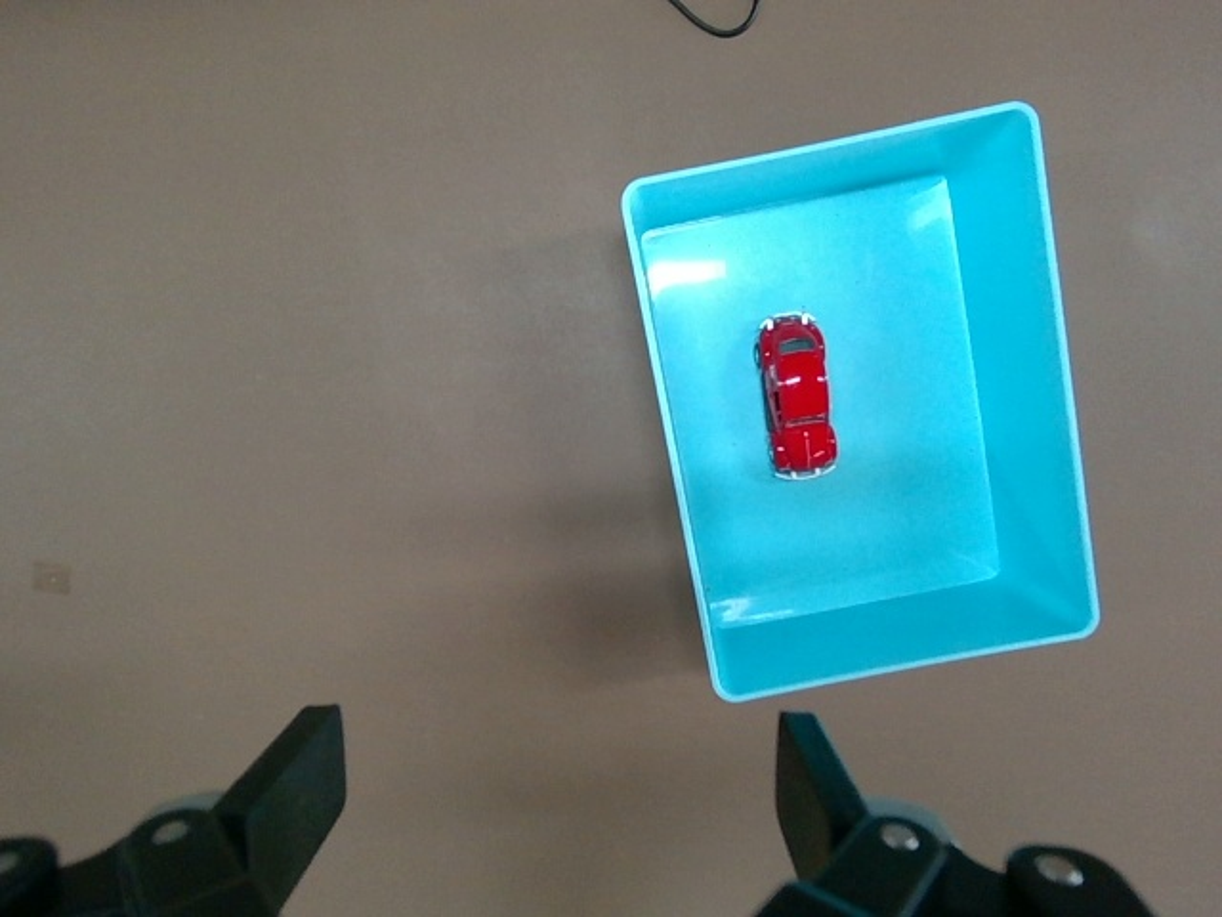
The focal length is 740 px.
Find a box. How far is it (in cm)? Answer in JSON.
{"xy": [898, 650], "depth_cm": 47.9}
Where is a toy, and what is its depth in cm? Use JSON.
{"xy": [797, 396], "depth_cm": 49.8}
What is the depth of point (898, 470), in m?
0.541
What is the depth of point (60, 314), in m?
0.534
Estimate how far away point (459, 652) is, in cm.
56.0
